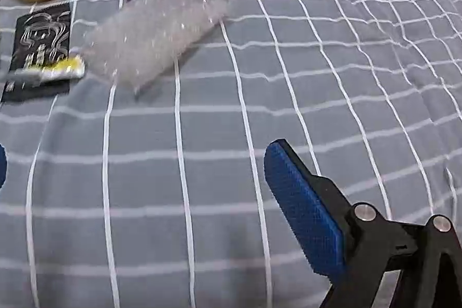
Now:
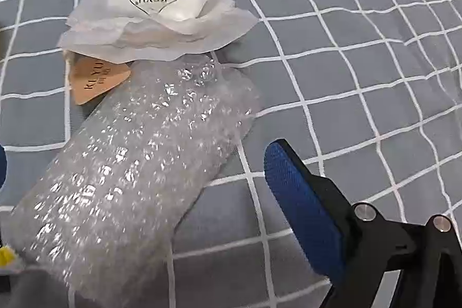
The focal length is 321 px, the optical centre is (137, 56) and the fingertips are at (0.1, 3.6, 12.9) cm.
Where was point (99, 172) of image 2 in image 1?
[140, 20]
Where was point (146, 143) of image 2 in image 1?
[167, 12]
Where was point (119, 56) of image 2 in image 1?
out of view
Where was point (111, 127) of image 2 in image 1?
[149, 2]
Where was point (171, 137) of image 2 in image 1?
[181, 11]
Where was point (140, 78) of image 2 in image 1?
out of view
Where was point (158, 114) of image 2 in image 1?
out of view
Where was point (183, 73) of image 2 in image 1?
out of view
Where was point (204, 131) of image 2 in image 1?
[200, 10]
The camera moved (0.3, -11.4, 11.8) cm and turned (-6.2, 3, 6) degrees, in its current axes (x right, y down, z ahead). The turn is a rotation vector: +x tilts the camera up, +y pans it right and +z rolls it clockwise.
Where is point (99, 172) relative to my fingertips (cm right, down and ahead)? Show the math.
Same point in image 1: (140, 20)
Lens distortion: small
Without the rotation = (140, 20) rotated by (6.2, -3, -6) degrees = (117, -15)
Shift in y = -15 - 172 = -187 px
Pixels from centre = -15 - 56 = -71 px
Depth = (focal length * move down - pixels from centre * move ahead) / shift = (321 * (-11.4) - (-71) * 11.8) / (-187) = (-3659.4 - (-837.8)) / (-187) = -2821.6 / (-187) = 15.1 cm
Right of the camera ~ -1.9 cm
Down from the camera ~ 5.8 cm
Offset = (right, down, depth) - fingertips = (-1.9, 5.8, 15.1) - (0.1, 3.6, 12.9) = (-2.0, 2.2, 2.2) cm
Would closing now pinch that exact spot? no
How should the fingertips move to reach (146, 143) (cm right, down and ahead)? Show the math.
Same point in image 1: (167, 12)
Lens distortion: small
Without the rotation = (167, 12) rotated by (6.2, -3, -6) degrees = (144, -26)
Shift in y = -26 - 143 = -169 px
Pixels from centre = -26 - 56 = -82 px
Depth = (focal length * move down - pixels from centre * move ahead) / shift = (321 * (-11.4) - (-82) * 11.8) / (-169) = (-3659.4 - (-967.6)) / (-169) = -2691.8 / (-169) = 15.9 cm
Right of the camera = (x - centre x) * depth / focal length = (146 - 137) * 15.9 / 321 = 0.4 cm
Down from the camera = (y - centre y) * depth / focal length = (143 - 56) * 15.9 / 321 = 4.3 cm
Offset = (right, down, depth) - fingertips = (0.4, 4.3, 15.9) - (0.1, 3.6, 12.9) = (0.3, 0.7, 3.0) cm
Would closing now pinch that exact spot? no
